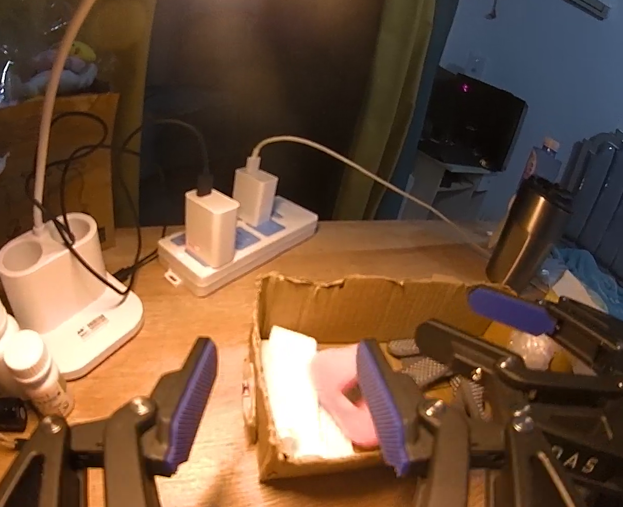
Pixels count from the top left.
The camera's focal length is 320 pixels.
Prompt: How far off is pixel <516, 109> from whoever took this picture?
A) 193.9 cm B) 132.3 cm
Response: B)

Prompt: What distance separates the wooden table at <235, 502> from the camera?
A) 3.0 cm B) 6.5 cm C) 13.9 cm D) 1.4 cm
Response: C)

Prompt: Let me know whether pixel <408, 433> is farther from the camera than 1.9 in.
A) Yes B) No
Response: A)

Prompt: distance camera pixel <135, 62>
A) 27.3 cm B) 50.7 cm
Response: A)

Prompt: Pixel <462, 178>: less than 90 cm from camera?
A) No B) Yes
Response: A)

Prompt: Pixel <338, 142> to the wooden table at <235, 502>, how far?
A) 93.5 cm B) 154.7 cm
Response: A)

